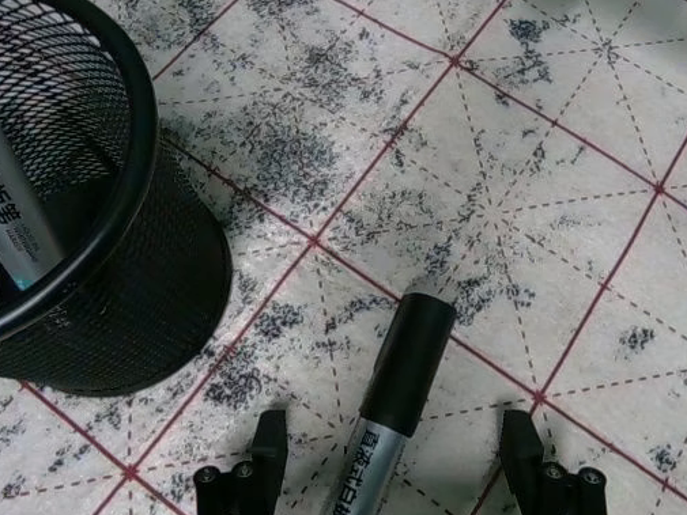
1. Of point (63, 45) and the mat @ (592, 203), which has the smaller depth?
Point (63, 45) is the nearer one.
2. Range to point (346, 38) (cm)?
Estimated at 23.4 cm.
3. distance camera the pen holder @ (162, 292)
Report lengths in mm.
Close to 146 mm.
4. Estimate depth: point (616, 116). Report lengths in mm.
That's 220 mm.
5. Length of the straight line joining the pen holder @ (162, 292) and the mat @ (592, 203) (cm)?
Roughly 16.2 cm.
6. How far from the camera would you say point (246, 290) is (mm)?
The depth is 197 mm.
